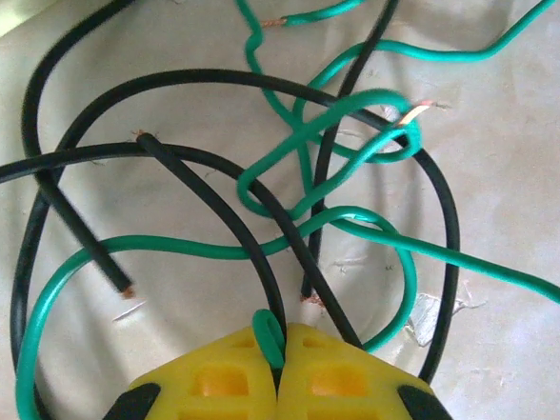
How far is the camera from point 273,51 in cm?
10.7

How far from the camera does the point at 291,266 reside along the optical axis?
0.327 ft

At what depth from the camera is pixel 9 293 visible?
0.091 meters

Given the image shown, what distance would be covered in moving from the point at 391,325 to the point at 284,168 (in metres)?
0.050

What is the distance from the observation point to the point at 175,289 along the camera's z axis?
0.314 feet

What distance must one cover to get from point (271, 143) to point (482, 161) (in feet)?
0.203

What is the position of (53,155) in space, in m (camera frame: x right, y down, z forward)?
(-0.048, -0.012, 0.079)

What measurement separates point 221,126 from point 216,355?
0.059m

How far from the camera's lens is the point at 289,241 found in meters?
0.086

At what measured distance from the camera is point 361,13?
11.2 centimetres

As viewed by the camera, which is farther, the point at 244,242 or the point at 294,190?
the point at 294,190

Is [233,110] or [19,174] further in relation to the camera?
[233,110]

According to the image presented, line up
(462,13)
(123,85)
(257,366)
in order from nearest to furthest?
(257,366) < (123,85) < (462,13)

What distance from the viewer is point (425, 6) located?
11.4 centimetres

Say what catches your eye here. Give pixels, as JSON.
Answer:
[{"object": "green strand", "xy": [269, 332]}]

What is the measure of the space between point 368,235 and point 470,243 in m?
0.033

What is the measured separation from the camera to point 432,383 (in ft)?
0.326

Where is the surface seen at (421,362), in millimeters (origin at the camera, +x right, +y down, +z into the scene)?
(38, 41, 100)
